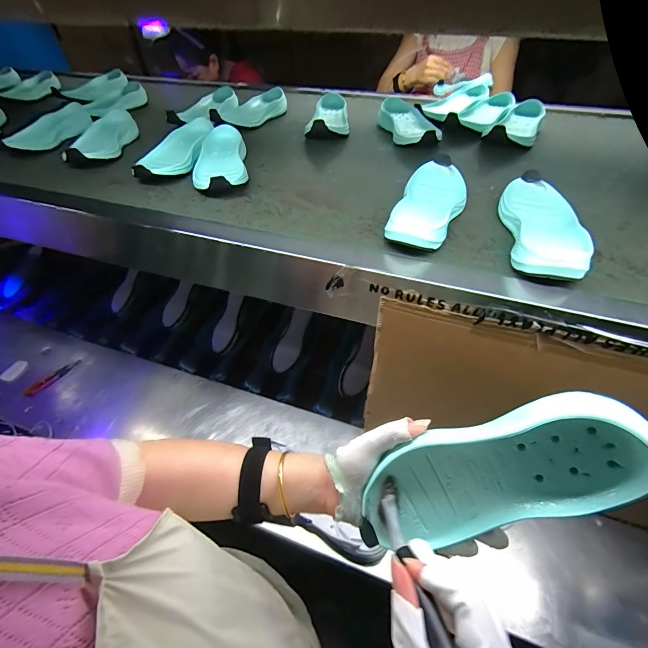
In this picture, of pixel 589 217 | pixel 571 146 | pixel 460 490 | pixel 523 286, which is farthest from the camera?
pixel 571 146

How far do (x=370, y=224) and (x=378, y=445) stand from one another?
302 mm

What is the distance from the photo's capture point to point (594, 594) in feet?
1.641

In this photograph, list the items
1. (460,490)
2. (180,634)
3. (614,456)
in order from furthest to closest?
(460,490), (614,456), (180,634)

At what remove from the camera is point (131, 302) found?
96.8cm

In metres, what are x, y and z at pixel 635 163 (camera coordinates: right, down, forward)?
(0.553, -0.285, 0.579)

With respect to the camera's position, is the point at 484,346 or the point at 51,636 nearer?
the point at 51,636

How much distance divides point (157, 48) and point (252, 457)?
2.629 m

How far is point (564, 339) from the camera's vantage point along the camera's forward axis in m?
0.350

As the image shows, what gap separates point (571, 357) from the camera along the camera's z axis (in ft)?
1.179

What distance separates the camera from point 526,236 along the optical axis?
38.6 centimetres

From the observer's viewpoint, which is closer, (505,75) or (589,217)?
(589,217)

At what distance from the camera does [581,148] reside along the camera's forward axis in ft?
2.057

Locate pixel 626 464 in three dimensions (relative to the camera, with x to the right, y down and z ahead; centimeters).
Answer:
(20.1, 9.3, 21.6)

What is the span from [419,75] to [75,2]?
3.633 ft

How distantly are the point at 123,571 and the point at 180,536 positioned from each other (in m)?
0.042

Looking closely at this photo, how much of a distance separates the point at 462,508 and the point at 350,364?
541mm

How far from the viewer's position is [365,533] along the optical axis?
295 millimetres

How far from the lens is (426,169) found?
1.685ft

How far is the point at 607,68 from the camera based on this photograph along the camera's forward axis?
137.8 cm

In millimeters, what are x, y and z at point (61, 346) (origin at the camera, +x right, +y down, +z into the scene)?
(-681, 58, 846)

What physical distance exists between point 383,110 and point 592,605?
97.0 centimetres
